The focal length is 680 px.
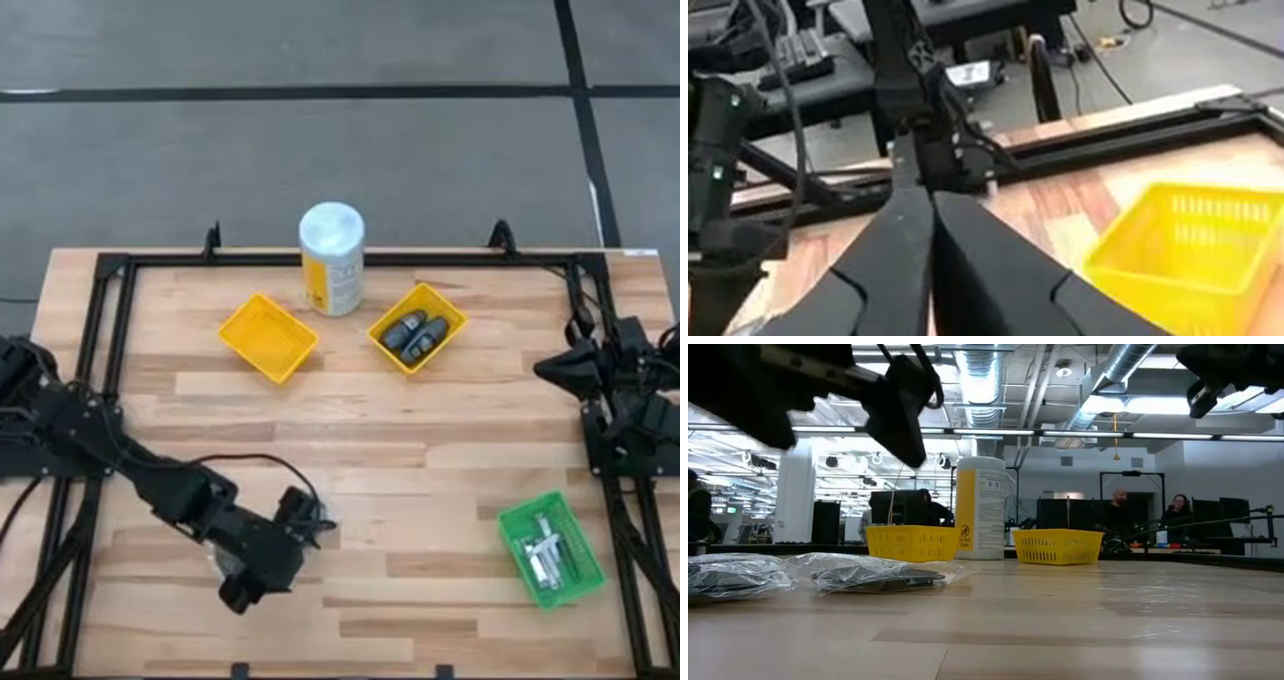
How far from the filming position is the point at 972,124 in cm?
85.3

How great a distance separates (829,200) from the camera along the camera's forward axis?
32.61 inches

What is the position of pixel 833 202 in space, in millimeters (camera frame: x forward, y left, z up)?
(829, 187, -43)

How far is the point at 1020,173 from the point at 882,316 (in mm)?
777

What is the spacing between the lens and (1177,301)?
50.8cm

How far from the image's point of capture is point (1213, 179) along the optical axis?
0.762 metres

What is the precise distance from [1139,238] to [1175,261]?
0.153 feet

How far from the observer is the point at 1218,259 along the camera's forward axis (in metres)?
0.619

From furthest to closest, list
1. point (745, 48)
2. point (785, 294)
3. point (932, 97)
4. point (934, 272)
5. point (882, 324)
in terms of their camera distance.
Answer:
point (932, 97) → point (785, 294) → point (745, 48) → point (934, 272) → point (882, 324)

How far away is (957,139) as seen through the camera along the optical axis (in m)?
0.835

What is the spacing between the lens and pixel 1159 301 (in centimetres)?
51.7

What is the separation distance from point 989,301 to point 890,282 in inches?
0.41

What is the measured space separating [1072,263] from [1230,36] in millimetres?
4082

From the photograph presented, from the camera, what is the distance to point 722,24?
495 mm

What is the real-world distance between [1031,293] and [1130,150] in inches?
31.26

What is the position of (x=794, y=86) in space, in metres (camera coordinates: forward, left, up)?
(1.234, 0.358, 0.149)

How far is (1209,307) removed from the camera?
19.62 inches

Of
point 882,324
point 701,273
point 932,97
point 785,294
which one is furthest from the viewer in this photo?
point 932,97

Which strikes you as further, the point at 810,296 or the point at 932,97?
the point at 932,97

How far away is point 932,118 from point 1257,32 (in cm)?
404.6

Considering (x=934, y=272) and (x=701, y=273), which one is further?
(x=701, y=273)

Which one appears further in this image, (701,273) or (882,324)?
(701,273)

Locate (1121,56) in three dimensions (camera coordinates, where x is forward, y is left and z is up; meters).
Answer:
(4.479, -0.830, 0.716)
